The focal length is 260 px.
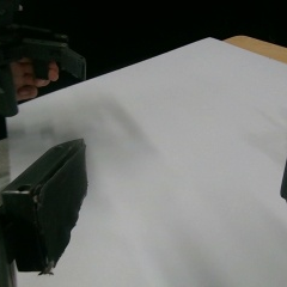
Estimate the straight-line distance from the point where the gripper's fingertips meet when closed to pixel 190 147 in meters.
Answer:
0.237

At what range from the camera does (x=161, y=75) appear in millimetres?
527

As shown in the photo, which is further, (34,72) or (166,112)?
(166,112)

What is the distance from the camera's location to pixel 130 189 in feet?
1.013

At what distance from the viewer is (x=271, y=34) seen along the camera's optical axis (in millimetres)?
1432

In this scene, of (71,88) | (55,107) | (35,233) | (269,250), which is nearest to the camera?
(35,233)

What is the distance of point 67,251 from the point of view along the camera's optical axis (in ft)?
0.862

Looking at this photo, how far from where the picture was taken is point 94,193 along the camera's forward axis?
316mm

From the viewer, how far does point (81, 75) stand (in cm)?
30.0

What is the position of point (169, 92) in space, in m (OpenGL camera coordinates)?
(0.047, 0.092, -0.469)

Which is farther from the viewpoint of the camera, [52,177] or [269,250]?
[269,250]

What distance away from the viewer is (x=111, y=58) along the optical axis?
112.0cm

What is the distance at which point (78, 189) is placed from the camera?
0.089m

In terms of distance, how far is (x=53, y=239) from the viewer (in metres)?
0.072

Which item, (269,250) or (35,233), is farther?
(269,250)

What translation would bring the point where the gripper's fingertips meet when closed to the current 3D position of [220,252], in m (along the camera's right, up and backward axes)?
(0.053, -0.091, -0.115)

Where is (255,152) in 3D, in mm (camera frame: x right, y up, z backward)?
(137, -11, -311)

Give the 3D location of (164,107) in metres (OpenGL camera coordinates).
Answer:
(0.036, 0.061, -0.434)

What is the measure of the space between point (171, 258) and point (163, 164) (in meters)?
0.123

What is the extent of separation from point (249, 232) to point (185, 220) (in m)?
0.061

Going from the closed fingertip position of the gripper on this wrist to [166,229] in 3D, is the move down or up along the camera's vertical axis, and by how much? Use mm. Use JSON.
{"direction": "down", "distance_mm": 79}

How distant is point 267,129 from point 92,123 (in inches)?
10.62

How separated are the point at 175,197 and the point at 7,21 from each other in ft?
0.861

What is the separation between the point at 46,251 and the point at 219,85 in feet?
1.434

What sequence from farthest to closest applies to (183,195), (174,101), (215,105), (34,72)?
(174,101)
(215,105)
(34,72)
(183,195)

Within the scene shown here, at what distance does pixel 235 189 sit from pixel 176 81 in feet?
0.917

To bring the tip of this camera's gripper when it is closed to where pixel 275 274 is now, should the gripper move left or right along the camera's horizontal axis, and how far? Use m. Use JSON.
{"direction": "right", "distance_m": 0.092}
